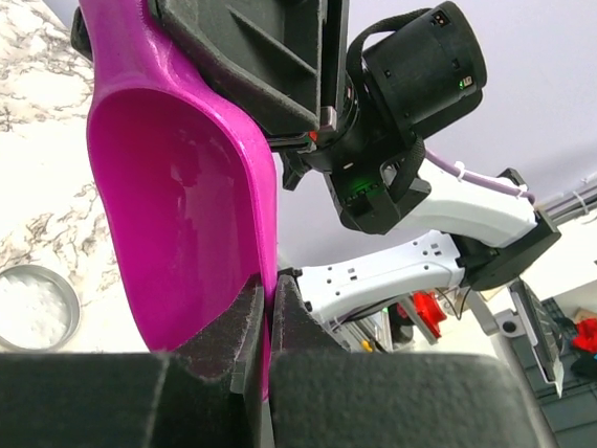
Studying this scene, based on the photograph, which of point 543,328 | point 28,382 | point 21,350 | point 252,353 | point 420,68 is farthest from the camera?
point 543,328

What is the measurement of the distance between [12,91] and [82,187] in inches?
5.44

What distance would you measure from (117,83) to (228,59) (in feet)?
0.119

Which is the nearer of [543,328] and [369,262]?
[369,262]

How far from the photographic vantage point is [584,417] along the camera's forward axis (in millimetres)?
1639

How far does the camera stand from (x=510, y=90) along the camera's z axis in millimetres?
657

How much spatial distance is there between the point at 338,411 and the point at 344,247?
2.639 feet

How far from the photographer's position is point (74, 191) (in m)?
0.488

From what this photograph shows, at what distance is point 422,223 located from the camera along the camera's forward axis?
1.250 feet

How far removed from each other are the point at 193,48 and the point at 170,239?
72 millimetres

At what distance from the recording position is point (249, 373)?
78mm

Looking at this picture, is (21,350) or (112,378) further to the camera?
(21,350)

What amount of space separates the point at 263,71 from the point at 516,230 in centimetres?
37.9

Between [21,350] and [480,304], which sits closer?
[21,350]

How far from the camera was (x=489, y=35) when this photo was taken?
2.023 feet

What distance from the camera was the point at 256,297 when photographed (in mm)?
118

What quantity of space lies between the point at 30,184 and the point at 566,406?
2.031m

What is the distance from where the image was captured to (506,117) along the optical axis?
0.679 m

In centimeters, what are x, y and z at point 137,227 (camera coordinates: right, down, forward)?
(-5.8, 0.1, 14.8)

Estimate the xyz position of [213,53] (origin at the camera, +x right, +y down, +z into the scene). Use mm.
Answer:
(-25, -49, 119)

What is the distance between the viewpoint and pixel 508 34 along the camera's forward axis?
614mm

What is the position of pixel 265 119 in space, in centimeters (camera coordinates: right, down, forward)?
(-1.2, -3.9, 15.4)

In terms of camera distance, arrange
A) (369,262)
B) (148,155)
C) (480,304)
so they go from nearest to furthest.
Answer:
(148,155)
(369,262)
(480,304)
